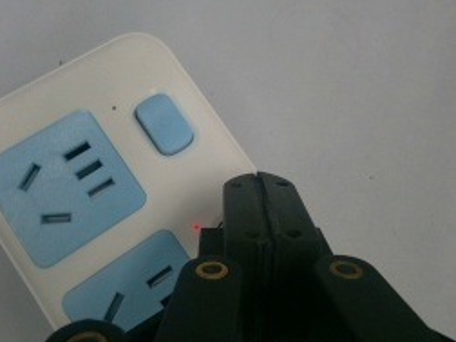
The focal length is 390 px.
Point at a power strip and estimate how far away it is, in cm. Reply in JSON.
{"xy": [98, 158], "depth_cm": 11.2}
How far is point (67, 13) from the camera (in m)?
0.15
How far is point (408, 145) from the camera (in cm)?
15.9
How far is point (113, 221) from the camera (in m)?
0.11
